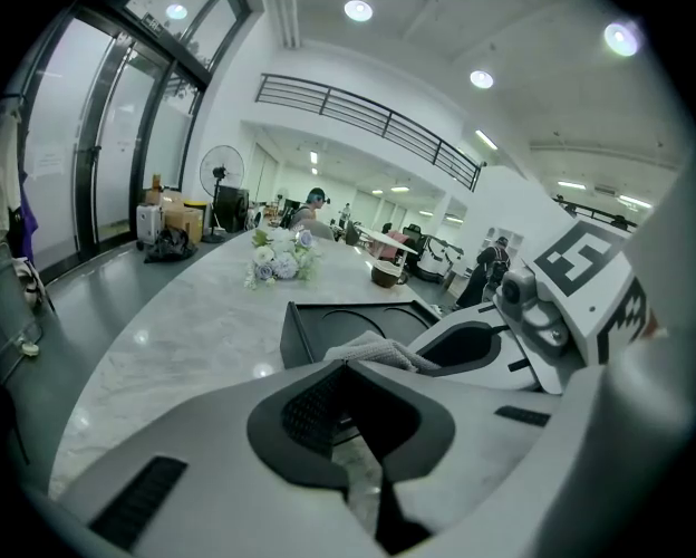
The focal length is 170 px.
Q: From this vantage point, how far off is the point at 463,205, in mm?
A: The camera is 3835 mm from the point at 463,205.
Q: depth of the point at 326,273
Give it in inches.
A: Estimated at 19.5 in.
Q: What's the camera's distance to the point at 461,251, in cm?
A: Depth: 347.0 cm.
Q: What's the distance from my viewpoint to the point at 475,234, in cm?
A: It's roughly 342.7 cm from the lens.
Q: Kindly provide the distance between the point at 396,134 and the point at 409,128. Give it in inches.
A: Straight line: 14.4 in.
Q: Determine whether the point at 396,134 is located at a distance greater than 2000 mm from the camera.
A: yes
